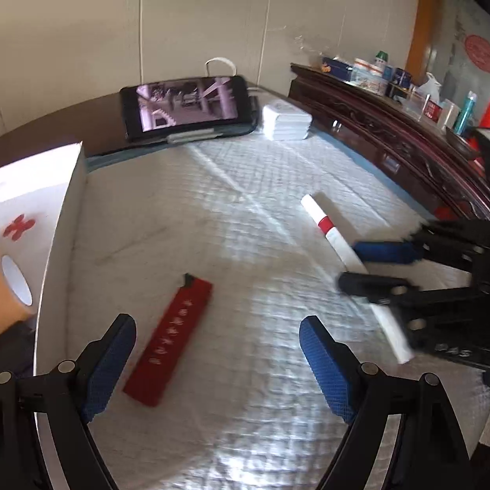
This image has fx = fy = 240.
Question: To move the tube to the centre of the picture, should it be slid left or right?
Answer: left

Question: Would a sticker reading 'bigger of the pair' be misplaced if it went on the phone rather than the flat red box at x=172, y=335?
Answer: no

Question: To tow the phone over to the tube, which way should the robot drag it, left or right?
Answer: right

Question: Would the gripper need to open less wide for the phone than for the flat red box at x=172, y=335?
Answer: no

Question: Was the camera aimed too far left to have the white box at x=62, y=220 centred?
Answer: no

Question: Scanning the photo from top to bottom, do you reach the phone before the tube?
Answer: yes

